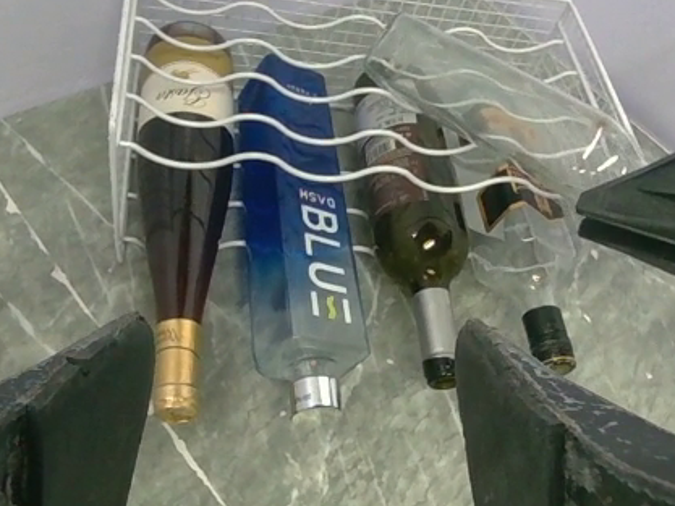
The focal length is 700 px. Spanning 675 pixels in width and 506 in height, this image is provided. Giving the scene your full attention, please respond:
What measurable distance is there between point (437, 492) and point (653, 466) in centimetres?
43.0

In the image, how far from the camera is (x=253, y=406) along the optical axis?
1.586ft

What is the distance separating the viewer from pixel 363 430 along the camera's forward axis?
49.1 centimetres

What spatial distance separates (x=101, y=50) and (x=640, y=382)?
1.747 ft

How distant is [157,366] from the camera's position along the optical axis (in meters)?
0.44

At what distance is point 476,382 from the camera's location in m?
0.13

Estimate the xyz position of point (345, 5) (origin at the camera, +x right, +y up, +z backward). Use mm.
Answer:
(7, 204, -573)

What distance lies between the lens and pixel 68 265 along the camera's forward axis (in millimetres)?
513

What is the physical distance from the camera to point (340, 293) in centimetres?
46.9

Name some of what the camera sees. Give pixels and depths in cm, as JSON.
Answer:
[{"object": "green bottle", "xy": [408, 220], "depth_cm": 52.5}, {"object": "blue bottle", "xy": [301, 212], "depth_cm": 49.3}, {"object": "dark gold-capped bottle", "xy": [180, 204], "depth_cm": 49.5}]

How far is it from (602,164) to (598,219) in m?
0.09

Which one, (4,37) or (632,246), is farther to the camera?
(4,37)

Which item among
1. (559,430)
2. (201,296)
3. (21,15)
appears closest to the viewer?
(559,430)

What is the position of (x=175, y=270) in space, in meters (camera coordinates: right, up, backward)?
(-0.110, -0.012, -0.473)

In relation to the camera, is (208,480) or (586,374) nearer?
(208,480)

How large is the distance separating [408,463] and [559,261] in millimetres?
194

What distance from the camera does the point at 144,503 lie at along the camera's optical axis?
43.0 centimetres

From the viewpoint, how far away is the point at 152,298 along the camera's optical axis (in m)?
0.51
